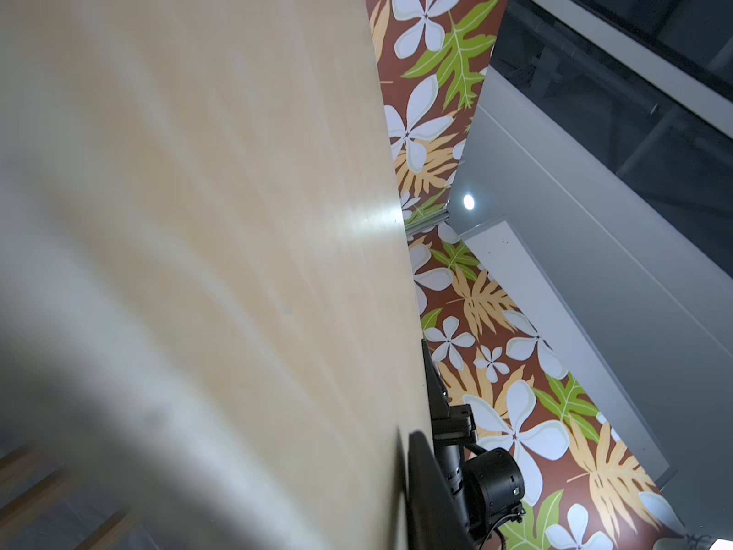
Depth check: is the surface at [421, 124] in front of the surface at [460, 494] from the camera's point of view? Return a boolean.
False
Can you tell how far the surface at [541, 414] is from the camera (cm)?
Close to 77.5 centimetres.
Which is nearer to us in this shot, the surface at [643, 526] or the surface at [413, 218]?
The surface at [643, 526] is closer.
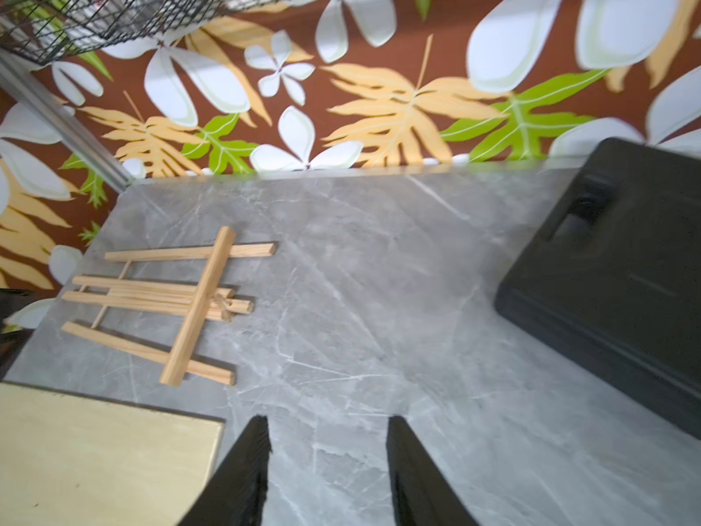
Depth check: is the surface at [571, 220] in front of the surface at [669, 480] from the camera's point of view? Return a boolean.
False
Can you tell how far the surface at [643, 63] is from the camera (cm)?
Close to 35.7 centimetres.
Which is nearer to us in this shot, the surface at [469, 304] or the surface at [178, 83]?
The surface at [469, 304] is closer.
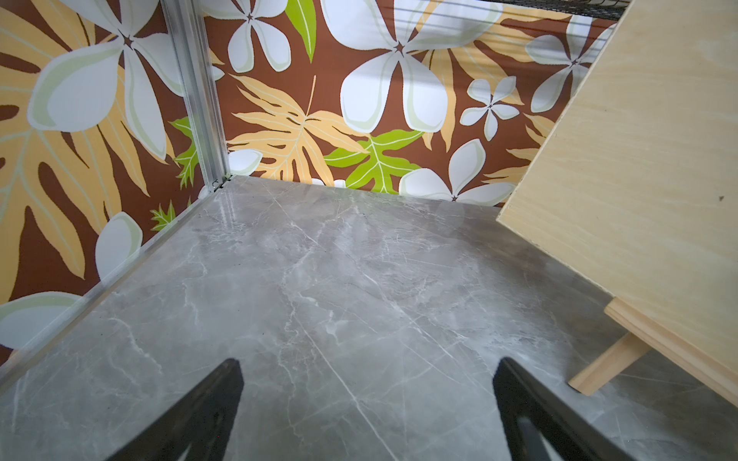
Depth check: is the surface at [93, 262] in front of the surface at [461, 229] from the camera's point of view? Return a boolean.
True
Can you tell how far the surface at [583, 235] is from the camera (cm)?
Close to 22.3 centimetres.
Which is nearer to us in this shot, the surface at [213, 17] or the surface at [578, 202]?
The surface at [578, 202] is closer.
